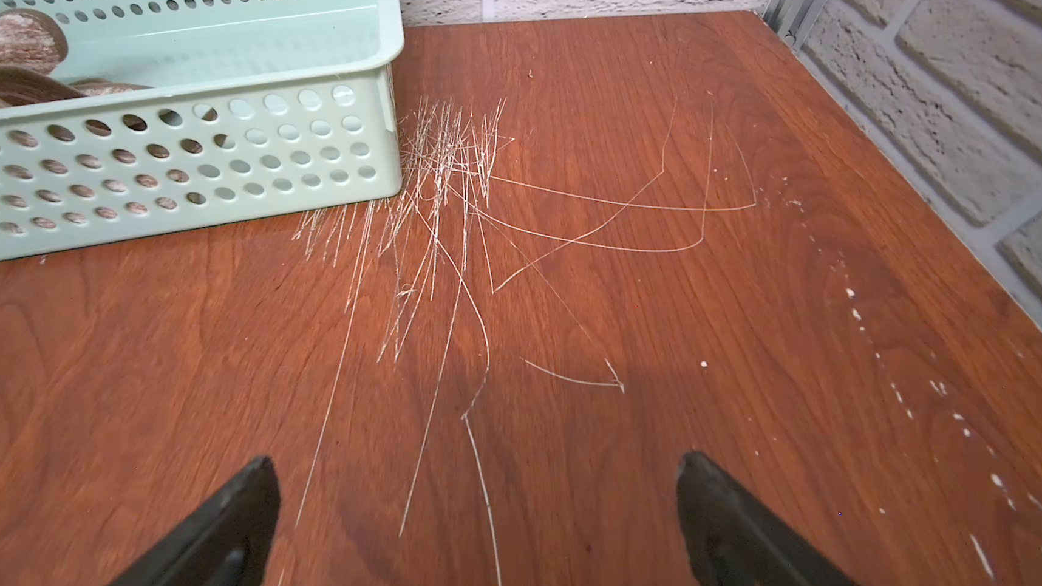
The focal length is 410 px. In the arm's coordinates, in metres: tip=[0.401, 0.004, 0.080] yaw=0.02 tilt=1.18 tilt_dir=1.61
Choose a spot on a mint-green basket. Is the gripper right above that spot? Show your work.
Mint-green basket: pixel (236, 6)
Going straight down, the gripper lands at: (495, 532)
Error right in the picture ≈ -0.221 m
Error up in the picture ≈ 0.357 m
Picture right, in the arm's axes = (cos(yaw), sin(yaw)) = (cos(0.02), sin(0.02)) = (1.000, 0.020)
Picture up, in the arm's axes = (-sin(yaw), cos(yaw)) = (-0.020, 1.000)
Move = error right × picture right + error up × picture up = -0.221 × (1.000, 0.020) + 0.357 × (-0.020, 1.000) = (-0.228, 0.353) m
Goal = tip + move = (0.401, 0.004) + (-0.228, 0.353) = (0.173, 0.357) m
Distance to move = √((-0.228)² + 0.353²) = 0.420 m
Lined up (within 0.02 m)? 0.420 ≥ 0.02, so no
